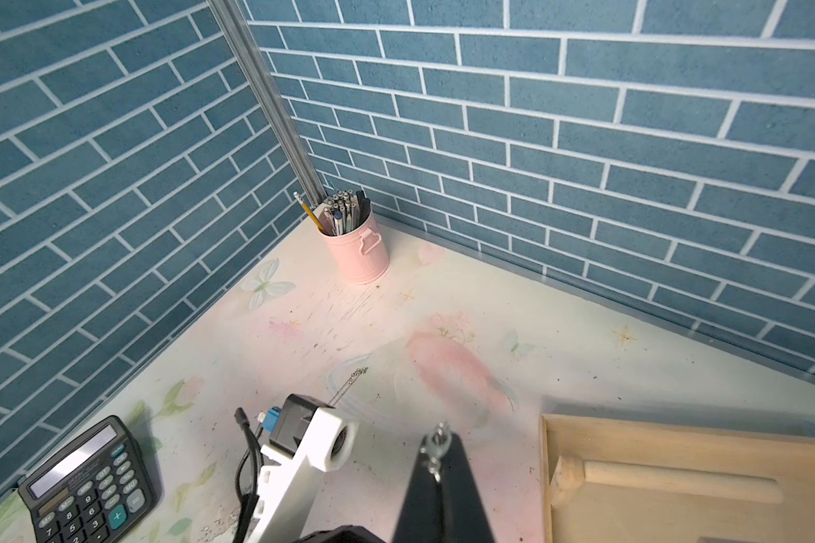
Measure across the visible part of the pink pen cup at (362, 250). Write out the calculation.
Physical size ≈ 8.4 cm
Endpoints: (337, 263), (383, 241)
Size in pixels = sqrt((383 - 337)^2 + (263 - 241)^2) = 51 px
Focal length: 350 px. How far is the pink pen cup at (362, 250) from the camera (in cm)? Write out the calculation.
Depth = focal length * physical size / size in pixels = 350 * 8.4 / 51 = 57.6 cm
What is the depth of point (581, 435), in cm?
40.7
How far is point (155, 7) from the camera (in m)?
0.52
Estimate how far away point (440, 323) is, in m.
0.56
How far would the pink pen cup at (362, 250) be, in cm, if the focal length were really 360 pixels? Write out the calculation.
Depth = focal length * physical size / size in pixels = 360 * 8.4 / 51 = 59.3 cm
